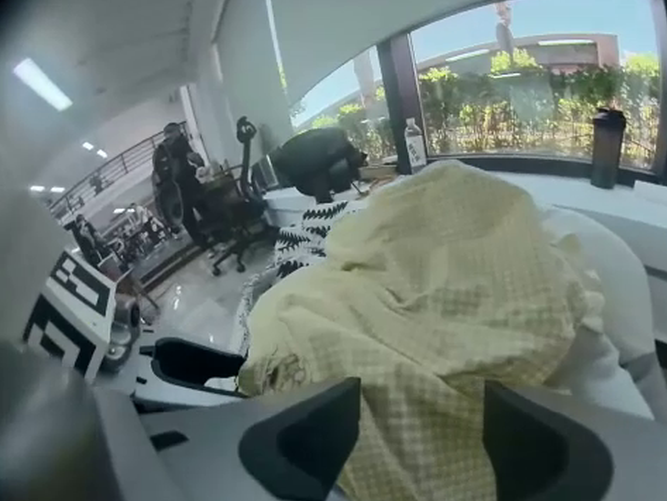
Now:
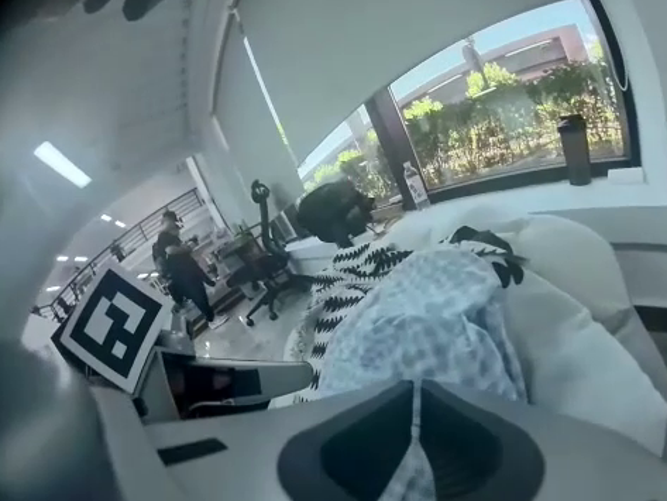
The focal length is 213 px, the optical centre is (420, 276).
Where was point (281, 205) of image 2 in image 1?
[266, 148]
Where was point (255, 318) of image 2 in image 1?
[222, 267]
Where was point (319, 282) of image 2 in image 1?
[283, 240]
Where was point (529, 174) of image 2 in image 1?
[545, 162]
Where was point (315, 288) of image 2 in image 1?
[278, 246]
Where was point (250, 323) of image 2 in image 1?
[216, 273]
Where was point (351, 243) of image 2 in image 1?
[330, 199]
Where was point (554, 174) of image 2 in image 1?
[575, 169]
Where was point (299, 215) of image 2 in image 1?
[281, 160]
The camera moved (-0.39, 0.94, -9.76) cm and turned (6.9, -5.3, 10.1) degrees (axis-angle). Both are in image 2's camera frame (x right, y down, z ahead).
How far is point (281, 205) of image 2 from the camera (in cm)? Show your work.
In image 1: (266, 148)
Lens distortion: too large to triangulate
Depth: about 173.5 cm
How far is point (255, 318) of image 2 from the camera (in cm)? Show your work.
In image 1: (222, 267)
Lens distortion: too large to triangulate
Depth: about 169.8 cm
